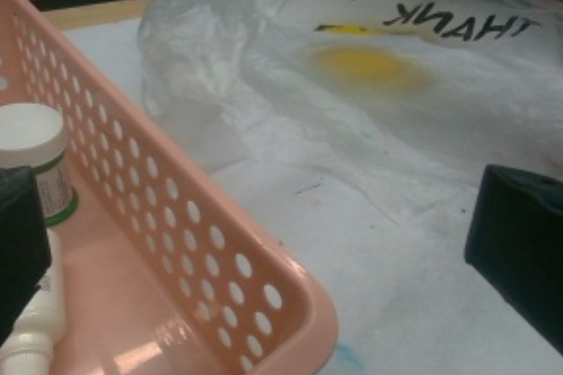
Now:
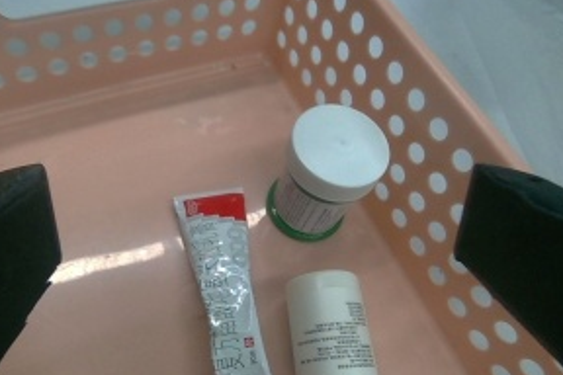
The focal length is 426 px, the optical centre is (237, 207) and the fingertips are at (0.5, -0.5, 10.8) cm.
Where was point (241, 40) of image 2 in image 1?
out of view
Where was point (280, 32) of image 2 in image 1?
[26, 83]
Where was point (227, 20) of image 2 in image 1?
out of view
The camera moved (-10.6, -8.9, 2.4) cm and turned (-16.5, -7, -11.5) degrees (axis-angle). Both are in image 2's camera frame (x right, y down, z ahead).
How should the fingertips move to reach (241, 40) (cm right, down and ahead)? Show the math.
In image 1: out of view, so can't triangulate
Depth ≈ 24.2 cm
Right of the camera = (x − centre x) × depth ÷ focal length = (241 − 237) × 24.2 ÷ 426 = 0.2 cm
Down from the camera = (y − centre y) × depth ÷ focal length = (40 − 207) × 24.2 ÷ 426 = -9.5 cm
From the fingertips = (right, down, depth) − fingertips = (0.2, -9.5, 24.2) − (0.5, -0.5, 10.8) = (-0.3, -9.0, 13.4) cm
Between the fingers? no
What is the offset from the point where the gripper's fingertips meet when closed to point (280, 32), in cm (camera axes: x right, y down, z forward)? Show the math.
In image 1: (26, 83)
Lens distortion: small
With the camera's turn undone = (26, 83) rotated by (16.5, 7, 11.5) degrees = (105, -96)
Shift in x = 105 − 280 = -175 px
Pixels from centre = 105 − 237 = -132 px
Depth = (focal length × move right − pixels from centre × move ahead) ÷ shift = (426 × (-10.6) − (-132) × 2.4) ÷ (-175) = (-4515.6 − (-316.8)) ÷ (-175) = -4198.8 ÷ (-175) = 24.0 cm
Right of the camera ≈ 2.5 cm
Down from the camera ≈ -10.0 cm
From the fingertips = (right, down, depth) − fingertips = (2.5, -10.0, 24.0) − (0.5, -0.5, 10.8) = (2.0, -9.5, 13.2) cm
Between the fingers? no
